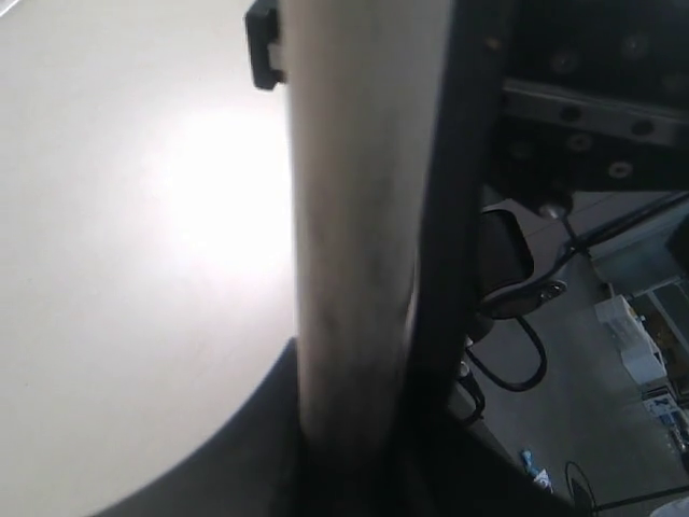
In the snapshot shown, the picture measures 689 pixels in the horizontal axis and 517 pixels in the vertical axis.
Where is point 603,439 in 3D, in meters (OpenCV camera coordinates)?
(1.775, 1.395, 3.638)

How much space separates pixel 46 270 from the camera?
12.83 inches

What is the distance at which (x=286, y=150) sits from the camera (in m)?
0.604

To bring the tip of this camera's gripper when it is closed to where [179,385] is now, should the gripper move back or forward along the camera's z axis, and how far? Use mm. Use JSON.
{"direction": "forward", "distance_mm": 235}

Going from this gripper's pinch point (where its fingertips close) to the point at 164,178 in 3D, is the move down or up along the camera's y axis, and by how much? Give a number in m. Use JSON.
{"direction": "up", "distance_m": 0.078}

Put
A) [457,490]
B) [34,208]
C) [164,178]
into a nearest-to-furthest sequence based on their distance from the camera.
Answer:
[457,490], [34,208], [164,178]

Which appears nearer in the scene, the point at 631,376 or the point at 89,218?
the point at 89,218

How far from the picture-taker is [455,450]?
0.242 ft

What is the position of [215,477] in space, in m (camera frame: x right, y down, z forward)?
(-0.015, 0.030, 0.065)

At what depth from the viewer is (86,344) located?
322 mm

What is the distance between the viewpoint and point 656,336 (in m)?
4.514

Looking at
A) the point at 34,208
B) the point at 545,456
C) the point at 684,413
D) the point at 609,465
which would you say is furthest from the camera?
the point at 684,413

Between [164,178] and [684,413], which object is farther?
[684,413]

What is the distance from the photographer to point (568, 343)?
412.3 centimetres

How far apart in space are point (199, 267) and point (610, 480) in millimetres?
3800

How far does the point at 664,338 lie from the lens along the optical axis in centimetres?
445.6

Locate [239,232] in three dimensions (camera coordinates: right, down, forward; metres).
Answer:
(-0.092, -0.002, 0.476)

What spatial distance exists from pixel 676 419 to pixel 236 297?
16.231ft

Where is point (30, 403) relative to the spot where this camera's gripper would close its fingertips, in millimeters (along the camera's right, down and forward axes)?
(-167, 57, 164)

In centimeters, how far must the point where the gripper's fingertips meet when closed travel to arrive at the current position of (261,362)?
31.2

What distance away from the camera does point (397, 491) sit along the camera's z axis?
75 millimetres

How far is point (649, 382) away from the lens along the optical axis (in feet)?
14.446

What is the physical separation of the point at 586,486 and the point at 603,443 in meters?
0.630

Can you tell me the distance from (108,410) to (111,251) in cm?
10.9

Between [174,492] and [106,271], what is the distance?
0.325m

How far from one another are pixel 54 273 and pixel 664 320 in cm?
508.6

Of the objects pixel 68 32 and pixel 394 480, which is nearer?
pixel 394 480
